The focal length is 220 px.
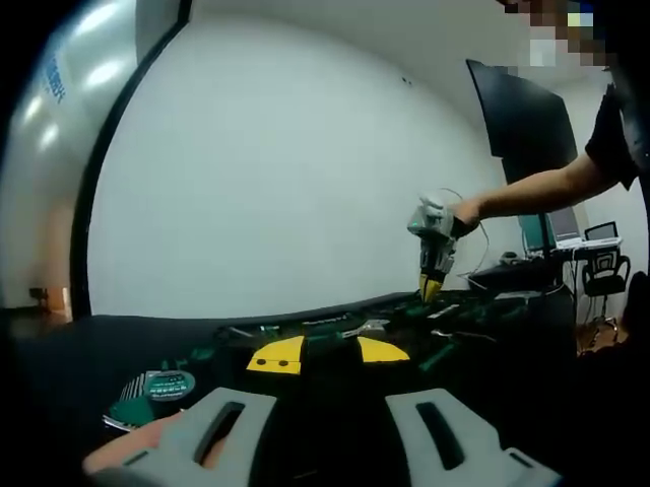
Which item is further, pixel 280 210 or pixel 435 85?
pixel 435 85

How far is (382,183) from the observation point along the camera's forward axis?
93.2 cm

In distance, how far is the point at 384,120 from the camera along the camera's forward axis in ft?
3.362

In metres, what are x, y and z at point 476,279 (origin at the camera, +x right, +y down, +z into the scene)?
(0.977, 0.237, 1.163)

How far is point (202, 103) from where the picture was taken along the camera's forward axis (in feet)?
1.919

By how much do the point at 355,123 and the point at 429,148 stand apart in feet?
1.901

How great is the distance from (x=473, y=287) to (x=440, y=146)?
1.000 meters

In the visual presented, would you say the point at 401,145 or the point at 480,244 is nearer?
the point at 401,145

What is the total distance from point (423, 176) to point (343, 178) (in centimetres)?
55.2

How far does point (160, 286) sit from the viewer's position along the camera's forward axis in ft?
1.579

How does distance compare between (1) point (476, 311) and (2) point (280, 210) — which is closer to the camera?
(1) point (476, 311)

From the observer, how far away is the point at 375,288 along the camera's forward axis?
0.839 meters

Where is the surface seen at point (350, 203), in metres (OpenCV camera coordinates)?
(0.086, -0.158, 0.834)

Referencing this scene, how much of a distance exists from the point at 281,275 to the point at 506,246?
2.158 metres

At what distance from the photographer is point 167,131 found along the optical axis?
1.695 feet

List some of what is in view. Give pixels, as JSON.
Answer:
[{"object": "dark worktop", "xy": [61, 355]}]

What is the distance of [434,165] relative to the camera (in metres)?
1.169

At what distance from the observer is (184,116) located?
54.9cm
